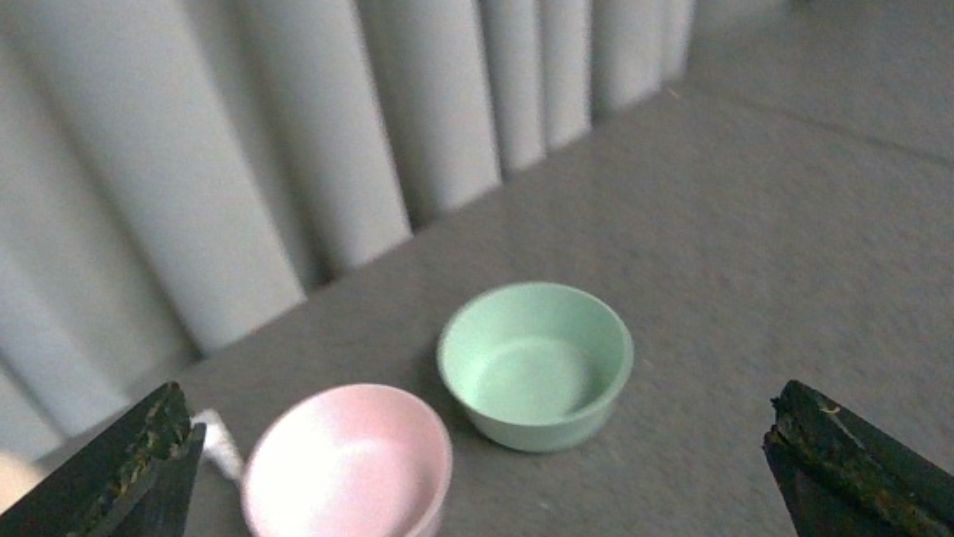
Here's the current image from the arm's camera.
**Which side of the green bowl seen at (533, 353) is the pink bowl seen at (346, 479) on in the image, left or right?**
left

**Using the pink bowl seen at (346, 479) as the origin, is the green bowl seen at (533, 353) up or down along the image's vertical axis?**
up

